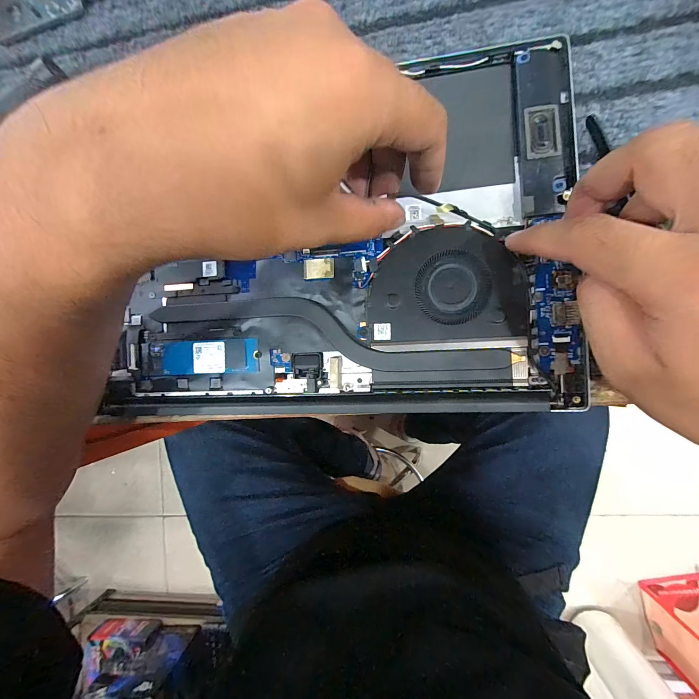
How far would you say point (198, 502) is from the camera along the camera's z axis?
44.1cm

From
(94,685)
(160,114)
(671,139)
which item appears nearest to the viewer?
(160,114)

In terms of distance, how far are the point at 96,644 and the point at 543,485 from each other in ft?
4.28

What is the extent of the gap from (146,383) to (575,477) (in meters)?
0.50

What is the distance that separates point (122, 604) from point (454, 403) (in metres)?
1.47

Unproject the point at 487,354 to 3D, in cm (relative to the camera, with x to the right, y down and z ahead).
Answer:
(7.9, 0.3, 17.8)

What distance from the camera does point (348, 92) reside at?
0.09 m

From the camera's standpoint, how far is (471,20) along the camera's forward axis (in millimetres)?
195

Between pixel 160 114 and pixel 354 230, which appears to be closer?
pixel 160 114

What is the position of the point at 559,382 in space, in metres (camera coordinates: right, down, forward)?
(0.118, 0.019, 0.176)

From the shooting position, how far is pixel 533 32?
190 mm

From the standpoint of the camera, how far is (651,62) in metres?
0.18

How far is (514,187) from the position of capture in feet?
0.60

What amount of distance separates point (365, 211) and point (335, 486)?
0.42 metres

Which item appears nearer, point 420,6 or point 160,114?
point 160,114

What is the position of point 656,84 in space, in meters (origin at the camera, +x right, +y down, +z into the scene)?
(0.176, -0.152, 0.179)

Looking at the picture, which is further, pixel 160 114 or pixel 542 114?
pixel 542 114

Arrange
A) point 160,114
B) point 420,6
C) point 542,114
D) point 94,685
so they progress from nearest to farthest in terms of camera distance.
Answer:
1. point 160,114
2. point 542,114
3. point 420,6
4. point 94,685

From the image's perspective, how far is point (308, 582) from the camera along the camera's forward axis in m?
0.38

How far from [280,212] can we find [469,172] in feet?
0.45

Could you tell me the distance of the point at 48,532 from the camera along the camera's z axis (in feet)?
0.63

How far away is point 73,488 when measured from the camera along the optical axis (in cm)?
102.0

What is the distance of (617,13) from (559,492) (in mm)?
453
